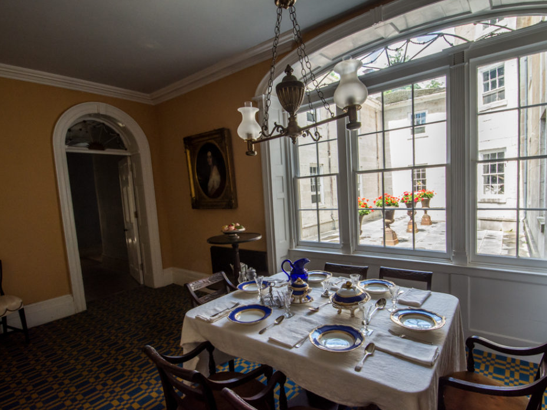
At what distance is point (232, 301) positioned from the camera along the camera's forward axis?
82.4 inches

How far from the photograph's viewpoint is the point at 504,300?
93.2 inches

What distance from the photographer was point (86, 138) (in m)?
4.49

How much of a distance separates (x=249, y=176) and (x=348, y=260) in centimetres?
168

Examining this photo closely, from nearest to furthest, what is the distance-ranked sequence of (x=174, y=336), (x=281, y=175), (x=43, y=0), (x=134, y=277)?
(x=43, y=0) < (x=174, y=336) < (x=281, y=175) < (x=134, y=277)

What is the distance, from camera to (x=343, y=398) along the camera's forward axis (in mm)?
1246

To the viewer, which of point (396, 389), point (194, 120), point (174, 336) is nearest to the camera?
point (396, 389)

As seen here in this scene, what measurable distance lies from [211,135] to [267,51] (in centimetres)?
137

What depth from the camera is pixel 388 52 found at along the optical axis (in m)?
2.97

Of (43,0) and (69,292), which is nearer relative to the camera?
(43,0)

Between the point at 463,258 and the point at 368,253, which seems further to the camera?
the point at 368,253

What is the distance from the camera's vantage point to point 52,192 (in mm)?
3923

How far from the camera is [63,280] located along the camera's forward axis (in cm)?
399

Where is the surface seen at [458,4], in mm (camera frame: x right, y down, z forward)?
(1541, -1668, 2341)

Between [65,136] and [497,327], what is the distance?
556 centimetres

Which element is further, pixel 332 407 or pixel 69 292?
pixel 69 292

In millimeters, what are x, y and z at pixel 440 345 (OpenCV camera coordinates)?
(816, 686, 1355)

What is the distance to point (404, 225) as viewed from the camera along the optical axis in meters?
2.97

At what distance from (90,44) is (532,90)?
429cm

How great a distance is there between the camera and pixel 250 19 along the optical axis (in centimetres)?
282

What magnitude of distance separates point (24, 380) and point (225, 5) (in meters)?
3.79

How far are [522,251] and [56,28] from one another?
4.75 meters

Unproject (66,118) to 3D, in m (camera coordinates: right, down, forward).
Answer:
(-2.83, -1.19, 4.01)
